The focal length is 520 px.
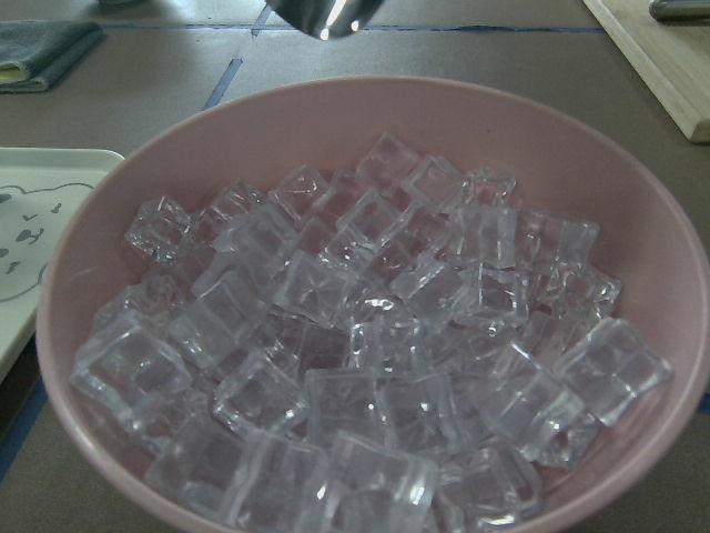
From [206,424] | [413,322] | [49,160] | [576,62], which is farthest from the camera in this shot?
[576,62]

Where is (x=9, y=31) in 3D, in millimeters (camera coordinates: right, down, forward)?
(-339, -233, 502)

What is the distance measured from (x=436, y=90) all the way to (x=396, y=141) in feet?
0.096

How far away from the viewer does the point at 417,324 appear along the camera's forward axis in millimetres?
195

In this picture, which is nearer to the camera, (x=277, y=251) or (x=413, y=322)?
(x=413, y=322)

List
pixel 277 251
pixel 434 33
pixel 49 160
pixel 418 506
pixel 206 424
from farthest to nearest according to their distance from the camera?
1. pixel 434 33
2. pixel 49 160
3. pixel 277 251
4. pixel 206 424
5. pixel 418 506

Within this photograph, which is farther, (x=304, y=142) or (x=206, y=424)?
(x=304, y=142)

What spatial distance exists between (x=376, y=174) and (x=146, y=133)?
0.230 meters

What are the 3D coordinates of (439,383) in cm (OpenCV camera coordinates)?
(2.7, 3.7, 16.7)

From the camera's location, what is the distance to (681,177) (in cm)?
33.0

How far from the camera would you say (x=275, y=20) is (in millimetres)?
535

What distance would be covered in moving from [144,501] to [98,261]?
0.097 m

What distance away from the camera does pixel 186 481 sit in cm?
12.5

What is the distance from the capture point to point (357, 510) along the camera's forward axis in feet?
0.399

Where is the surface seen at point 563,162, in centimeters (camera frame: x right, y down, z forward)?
(8.5, -4.4, 21.2)

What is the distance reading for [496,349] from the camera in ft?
0.615

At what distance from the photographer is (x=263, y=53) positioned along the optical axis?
0.482 meters

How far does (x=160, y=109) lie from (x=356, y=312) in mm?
302

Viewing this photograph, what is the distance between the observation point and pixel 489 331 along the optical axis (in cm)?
19.3

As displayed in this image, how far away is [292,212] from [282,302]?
47 millimetres

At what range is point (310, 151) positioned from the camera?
248 mm

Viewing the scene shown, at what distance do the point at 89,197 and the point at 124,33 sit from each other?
0.431 meters
